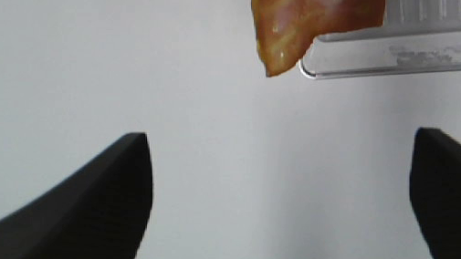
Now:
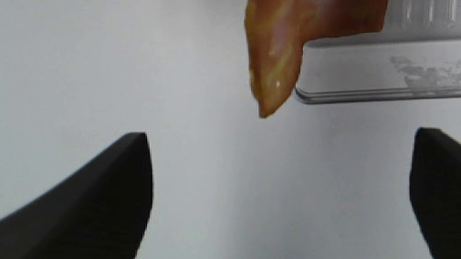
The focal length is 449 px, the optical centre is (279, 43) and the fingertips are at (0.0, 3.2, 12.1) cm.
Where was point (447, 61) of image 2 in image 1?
[437, 47]
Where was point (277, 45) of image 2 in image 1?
[280, 25]
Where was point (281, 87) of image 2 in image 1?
[285, 57]
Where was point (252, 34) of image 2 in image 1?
[256, 12]
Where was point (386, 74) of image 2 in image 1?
[383, 58]
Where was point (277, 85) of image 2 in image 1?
[281, 55]
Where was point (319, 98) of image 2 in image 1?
[324, 76]
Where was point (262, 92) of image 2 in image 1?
[267, 57]
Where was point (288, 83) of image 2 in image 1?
[292, 56]
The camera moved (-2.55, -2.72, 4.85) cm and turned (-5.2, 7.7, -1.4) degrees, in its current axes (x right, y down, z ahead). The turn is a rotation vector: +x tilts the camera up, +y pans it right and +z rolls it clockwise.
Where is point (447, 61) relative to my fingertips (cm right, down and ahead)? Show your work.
Match in image 1: (437, 47)
Lens distortion: small
Without the rotation = (437, 47) rotated by (5.2, -7.7, 1.4) degrees = (373, 10)
Parallax in x = 373 - 447 = -74 px
Pixels from centre = 373 - 279 = 94 px
Depth = (focal length * move right - pixels from centre * move ahead) / parallax = (449 * (-2.55) - 94 * 4.85) / (-74) = (-1144.95 - 455.9) / (-74) = -1600.85 / (-74) = 21.6 cm
Right of the camera = (x - centre x) * depth / focal length = (447 - 279) * 21.6 / 449 = 8.1 cm
Down from the camera = (y - centre y) * depth / focal length = (61 - 43) * 21.6 / 449 = 0.9 cm
Offset = (right, down, depth) - fingertips = (8.1, 0.9, 21.6) - (0.0, 3.2, 12.1) = (8.1, -2.3, 9.5) cm
Between the fingers? no
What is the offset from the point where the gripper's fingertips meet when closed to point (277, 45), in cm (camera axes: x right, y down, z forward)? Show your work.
Match in image 1: (280, 25)
Lens distortion: small
Without the rotation = (280, 25) rotated by (5.2, -7.7, 1.4) degrees = (220, -17)
Parallax in y = -17 - 45 = -62 px
Pixels from centre = -17 - 43 = -60 px
Depth = (focal length * move down - pixels from centre * move ahead) / parallax = (449 * (-2.72) - (-60) * 4.85) / (-62) = (-1221.28 - (-291)) / (-62) = -930.28 / (-62) = 15.0 cm
Right of the camera = (x - centre x) * depth / focal length = (277 - 279) * 15.0 / 449 = -0.1 cm
Down from the camera = (y - centre y) * depth / focal length = (45 - 43) * 15.0 / 449 = 0.1 cm
Offset = (right, down, depth) - fingertips = (-0.1, 0.1, 15.0) - (0.0, 3.2, 12.1) = (-0.1, -3.1, 2.9) cm
Between the fingers? no
